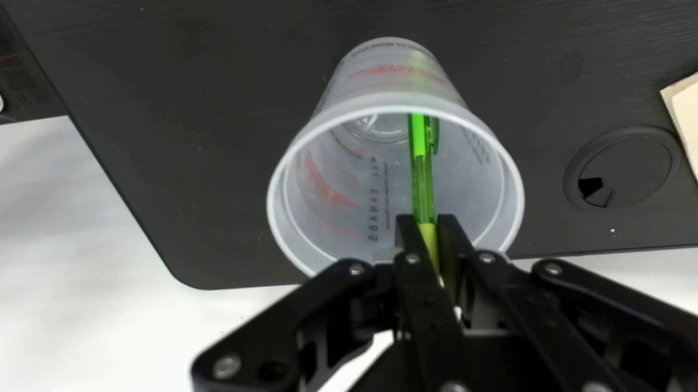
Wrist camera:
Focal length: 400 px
Input: How far back from the lens is the point at column 647, row 134? Answer in a sentence.
Output: The point at column 647, row 134 appears at a camera distance of 9.5 inches.
Input: How far does the point at column 508, row 66 lie from the point of view of this shot? Answer in a sentence.
Output: Along the camera's viewing axis, the point at column 508, row 66 is 8.6 inches out.
Input: Estimate depth: the point at column 186, row 360. Answer in a sentence.
Output: Judging by eye, the point at column 186, row 360 is 17.9 inches from the camera.
Input: Is the separation between the point at column 75, row 47 and the camera under 4 inches?
Output: No
Input: Say how far the point at column 257, row 284 is from the point at column 186, row 360. Answer in a sentence.
Output: The distance separating the point at column 257, row 284 and the point at column 186, row 360 is roughly 7.5 inches.
Input: Tell me the distance from the camera to the point at column 16, row 81. Answer in a sentence.
Output: From the viewpoint of this photo, the point at column 16, row 81 is 36.7 inches away.
Input: I want to know how far the point at column 537, row 286 is from the camera. Answer in a sentence.
Output: In this image, the depth of the point at column 537, row 286 is roughly 4.5 inches.
